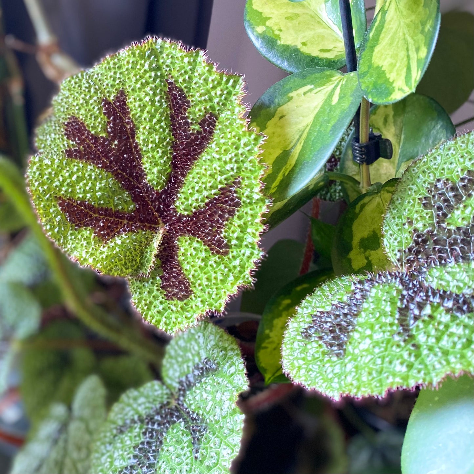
To pick up the black plastic plant clip @ (371, 149), how wide is it across? (Unit: cm)
1.3 centimetres

What's the grasp width for the yellow variegated leaf @ (302, 126)?
[A] 3.2 centimetres
[B] 2.0 centimetres
[C] 0.8 centimetres
[D] 1.3 centimetres
A

In the real world, how wide is the green stem @ (364, 139)? (Unit: cm)
0.3 centimetres

